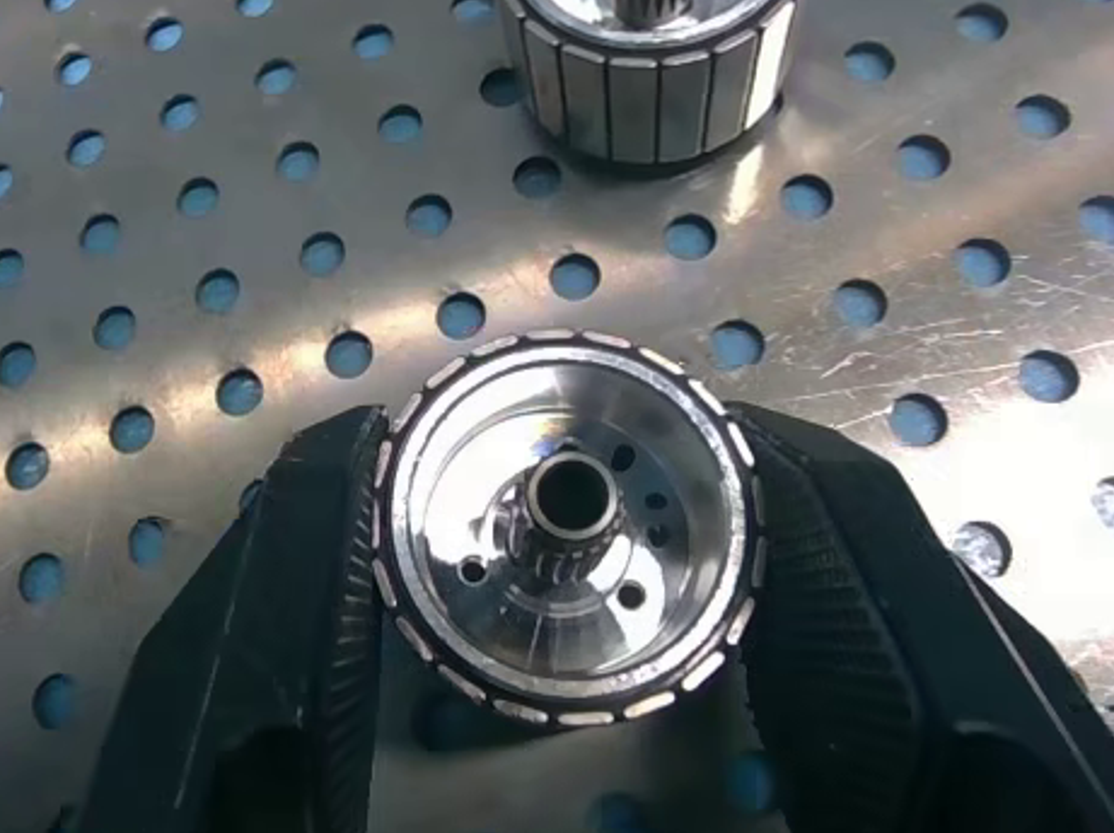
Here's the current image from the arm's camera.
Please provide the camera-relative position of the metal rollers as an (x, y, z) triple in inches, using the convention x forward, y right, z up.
(3.3, 0.5, -0.7)
